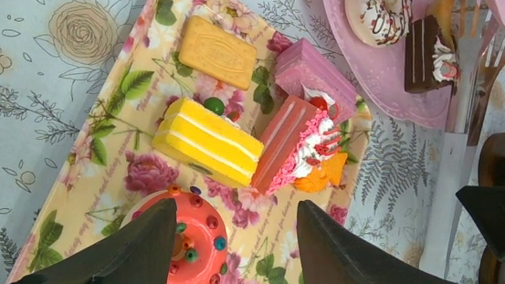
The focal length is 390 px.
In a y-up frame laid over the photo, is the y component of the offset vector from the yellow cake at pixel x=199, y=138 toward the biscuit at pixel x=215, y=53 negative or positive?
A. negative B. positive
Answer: B
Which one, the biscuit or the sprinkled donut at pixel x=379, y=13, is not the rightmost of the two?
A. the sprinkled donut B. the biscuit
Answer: B
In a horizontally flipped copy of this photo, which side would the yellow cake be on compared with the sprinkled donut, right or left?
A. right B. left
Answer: A
